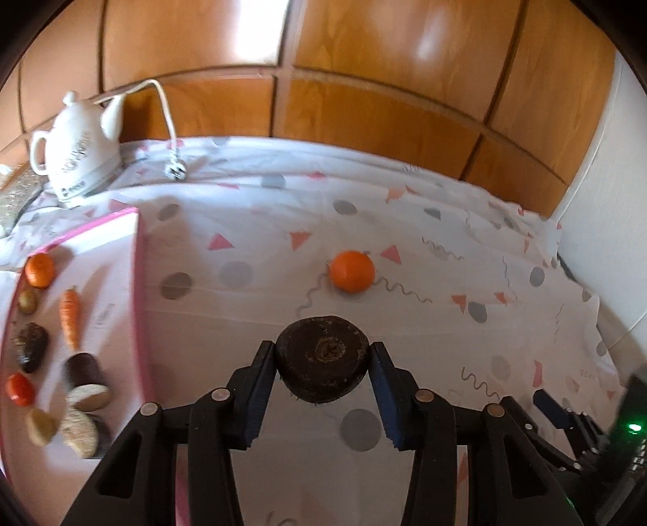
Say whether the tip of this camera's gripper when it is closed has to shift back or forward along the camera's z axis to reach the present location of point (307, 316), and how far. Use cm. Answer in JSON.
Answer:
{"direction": "forward", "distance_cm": 6.8}

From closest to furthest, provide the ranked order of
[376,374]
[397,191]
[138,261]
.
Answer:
[376,374]
[138,261]
[397,191]

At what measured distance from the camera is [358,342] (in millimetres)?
107

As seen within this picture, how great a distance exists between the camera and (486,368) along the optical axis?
191mm

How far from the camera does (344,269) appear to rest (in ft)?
0.674

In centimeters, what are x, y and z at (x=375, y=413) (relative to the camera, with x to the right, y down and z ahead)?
(3.8, 9.2, 15.4)

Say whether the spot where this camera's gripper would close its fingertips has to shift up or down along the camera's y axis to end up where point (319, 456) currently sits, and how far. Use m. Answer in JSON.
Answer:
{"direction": "down", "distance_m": 0.075}

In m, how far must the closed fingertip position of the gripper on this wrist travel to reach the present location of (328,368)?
0.033

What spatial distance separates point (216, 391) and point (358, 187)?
29.8cm

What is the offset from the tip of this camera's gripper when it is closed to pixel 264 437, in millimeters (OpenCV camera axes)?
(-35, 62, 0)

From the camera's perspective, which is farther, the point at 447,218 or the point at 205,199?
the point at 447,218

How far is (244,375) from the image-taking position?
8.4cm

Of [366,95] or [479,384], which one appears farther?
[366,95]

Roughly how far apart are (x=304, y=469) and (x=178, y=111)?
51.6cm

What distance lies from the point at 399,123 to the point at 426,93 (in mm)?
78

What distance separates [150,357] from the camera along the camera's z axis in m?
0.142

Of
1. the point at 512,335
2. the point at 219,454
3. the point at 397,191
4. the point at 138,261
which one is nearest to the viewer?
the point at 219,454

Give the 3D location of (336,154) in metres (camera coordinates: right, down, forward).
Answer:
(0.025, -0.213, 0.378)

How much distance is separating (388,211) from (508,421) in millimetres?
300

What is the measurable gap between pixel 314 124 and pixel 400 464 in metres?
0.457

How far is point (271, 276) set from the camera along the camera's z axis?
218mm

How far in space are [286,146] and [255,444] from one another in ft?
1.327

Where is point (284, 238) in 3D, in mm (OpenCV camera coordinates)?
(-37, -45, 252)

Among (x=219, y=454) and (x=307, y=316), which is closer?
(x=219, y=454)

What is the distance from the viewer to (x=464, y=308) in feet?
0.777

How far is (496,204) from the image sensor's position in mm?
425

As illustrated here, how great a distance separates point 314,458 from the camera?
0.127 meters
